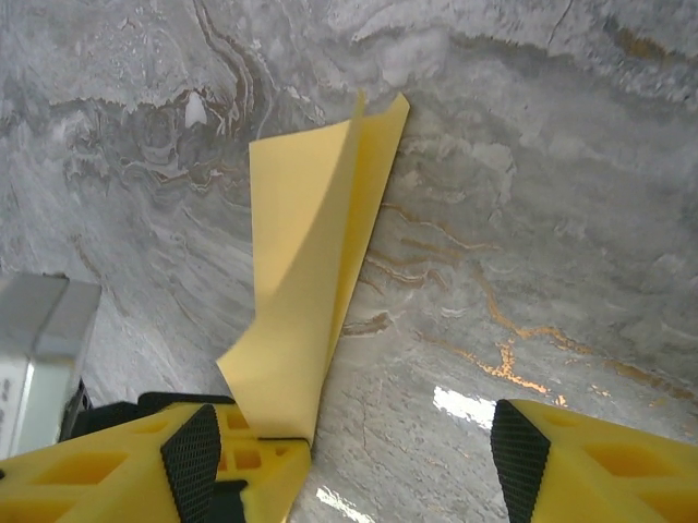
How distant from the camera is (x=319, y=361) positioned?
0.160 metres

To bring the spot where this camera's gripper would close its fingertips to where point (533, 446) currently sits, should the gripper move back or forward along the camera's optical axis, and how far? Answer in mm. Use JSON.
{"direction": "back", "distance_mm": 19}

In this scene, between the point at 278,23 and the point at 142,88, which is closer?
the point at 278,23

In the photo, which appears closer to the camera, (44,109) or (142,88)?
(142,88)

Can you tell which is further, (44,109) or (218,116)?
(44,109)

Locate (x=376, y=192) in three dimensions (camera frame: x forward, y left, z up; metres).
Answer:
(0.147, -0.009, 0.024)

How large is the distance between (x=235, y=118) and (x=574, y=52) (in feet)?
0.477

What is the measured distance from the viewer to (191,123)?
0.225 m

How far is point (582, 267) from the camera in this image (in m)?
0.109

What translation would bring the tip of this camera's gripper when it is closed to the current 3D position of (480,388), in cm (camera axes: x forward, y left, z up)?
(3.7, -3.9, -0.4)

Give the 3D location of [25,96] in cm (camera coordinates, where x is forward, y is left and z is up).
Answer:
(42.5, 32.7, 16.7)

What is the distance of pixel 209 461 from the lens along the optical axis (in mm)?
90

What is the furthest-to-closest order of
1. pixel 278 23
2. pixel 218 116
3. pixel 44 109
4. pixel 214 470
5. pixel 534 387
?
pixel 44 109 > pixel 218 116 > pixel 278 23 > pixel 534 387 > pixel 214 470

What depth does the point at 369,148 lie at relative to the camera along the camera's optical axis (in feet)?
0.478

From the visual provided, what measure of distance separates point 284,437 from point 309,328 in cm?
5.5

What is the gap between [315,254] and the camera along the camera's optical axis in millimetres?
149

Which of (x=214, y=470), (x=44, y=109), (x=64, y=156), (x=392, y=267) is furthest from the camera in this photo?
(x=44, y=109)

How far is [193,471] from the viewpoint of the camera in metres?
0.082

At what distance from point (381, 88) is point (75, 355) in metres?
0.121

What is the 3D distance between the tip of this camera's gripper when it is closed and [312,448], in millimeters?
105

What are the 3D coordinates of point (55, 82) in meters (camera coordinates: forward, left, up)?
(0.363, 0.254, 0.155)

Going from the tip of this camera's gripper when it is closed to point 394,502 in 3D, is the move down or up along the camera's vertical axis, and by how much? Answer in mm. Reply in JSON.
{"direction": "down", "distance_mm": 55}

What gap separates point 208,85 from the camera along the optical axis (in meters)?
0.211

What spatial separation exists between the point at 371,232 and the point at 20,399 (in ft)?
0.360

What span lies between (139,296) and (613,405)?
28.0 cm

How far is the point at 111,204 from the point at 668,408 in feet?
1.089

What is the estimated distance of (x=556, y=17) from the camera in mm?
107
